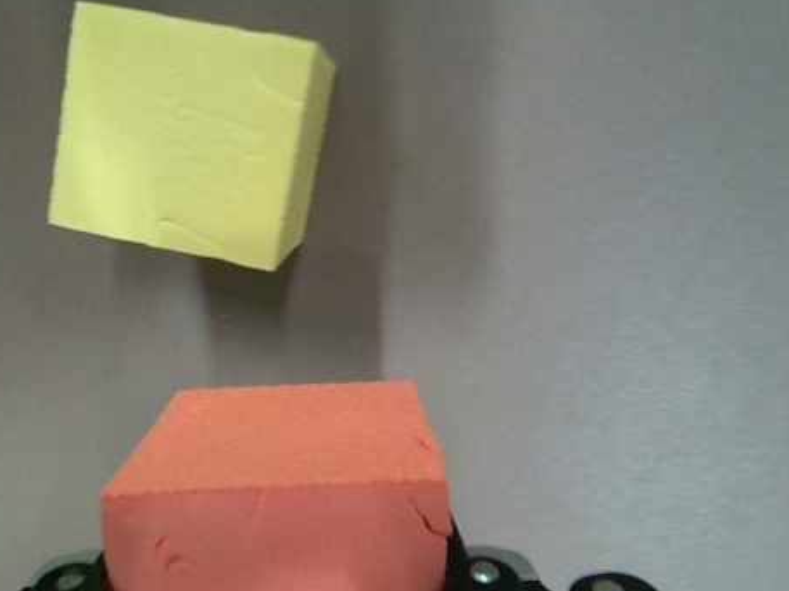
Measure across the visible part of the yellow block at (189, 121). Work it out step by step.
Actual size ≈ 5.8 cm
Opposite edges: (167, 248), (207, 25)
Size in the image = sqrt((207 - 167)^2 + (248 - 25)^2) = 227 px
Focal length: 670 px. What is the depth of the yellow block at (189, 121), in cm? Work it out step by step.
Distance = focal length * actual size / size in the image = 670 * 5.8 / 227 = 17.1 cm
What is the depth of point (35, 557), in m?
0.28
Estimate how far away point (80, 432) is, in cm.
26.7
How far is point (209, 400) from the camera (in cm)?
15.7
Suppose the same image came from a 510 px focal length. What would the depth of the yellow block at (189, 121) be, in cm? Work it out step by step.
Distance = focal length * actual size / size in the image = 510 * 5.8 / 227 = 13.0 cm
